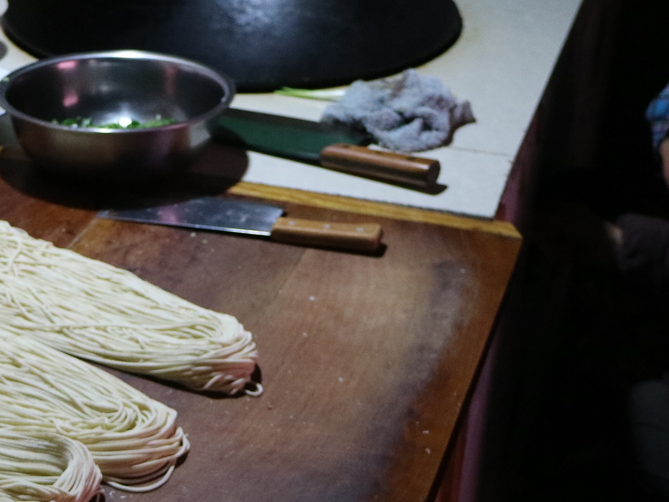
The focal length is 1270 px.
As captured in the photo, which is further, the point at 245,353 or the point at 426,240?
the point at 426,240

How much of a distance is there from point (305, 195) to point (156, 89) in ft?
0.96

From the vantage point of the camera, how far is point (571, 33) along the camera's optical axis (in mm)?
2221

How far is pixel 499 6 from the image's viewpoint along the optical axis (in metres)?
2.27

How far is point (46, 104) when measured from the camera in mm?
1731

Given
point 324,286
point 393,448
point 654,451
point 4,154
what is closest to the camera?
point 393,448

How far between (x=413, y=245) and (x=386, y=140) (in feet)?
0.79

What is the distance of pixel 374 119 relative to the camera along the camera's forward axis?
1.73 metres

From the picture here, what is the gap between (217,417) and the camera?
1207mm

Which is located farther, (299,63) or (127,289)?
(299,63)

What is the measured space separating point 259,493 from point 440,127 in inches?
29.7

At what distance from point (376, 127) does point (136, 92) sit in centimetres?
34

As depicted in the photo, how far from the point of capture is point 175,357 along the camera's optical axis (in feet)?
4.07

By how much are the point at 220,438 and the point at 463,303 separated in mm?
358

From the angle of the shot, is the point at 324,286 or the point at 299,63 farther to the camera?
the point at 299,63

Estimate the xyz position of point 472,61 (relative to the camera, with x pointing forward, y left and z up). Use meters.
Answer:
(2.03, -0.22, 0.30)

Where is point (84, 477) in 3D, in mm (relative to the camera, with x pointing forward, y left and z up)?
(1056, 210, -190)

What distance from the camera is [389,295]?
1.41 metres

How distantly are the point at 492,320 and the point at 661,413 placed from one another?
1.07 meters

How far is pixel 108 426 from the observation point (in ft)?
3.70

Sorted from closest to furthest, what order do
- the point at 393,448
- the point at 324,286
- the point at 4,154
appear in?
1. the point at 393,448
2. the point at 324,286
3. the point at 4,154

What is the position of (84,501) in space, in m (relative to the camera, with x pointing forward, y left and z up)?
(1.05, 0.21, -0.21)

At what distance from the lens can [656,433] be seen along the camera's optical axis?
2.30 m
